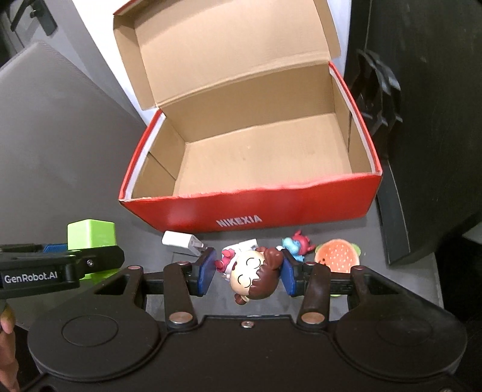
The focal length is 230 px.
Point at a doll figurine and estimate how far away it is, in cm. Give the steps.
Position in the image: (255, 273)
Edges: (230, 282), (280, 267)
Size in pixels = sqrt((280 - 230)**2 + (282 - 267)**2) = 52 px
Physical size ~ 2.9 cm
Distance from the camera = focal length * physical size / size in pixels = 230 * 2.9 / 52 = 12.8 cm
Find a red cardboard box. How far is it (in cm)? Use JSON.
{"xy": [258, 136], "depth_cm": 39.8}
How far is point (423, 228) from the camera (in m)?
0.20
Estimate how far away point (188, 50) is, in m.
0.31
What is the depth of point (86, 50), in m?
0.33
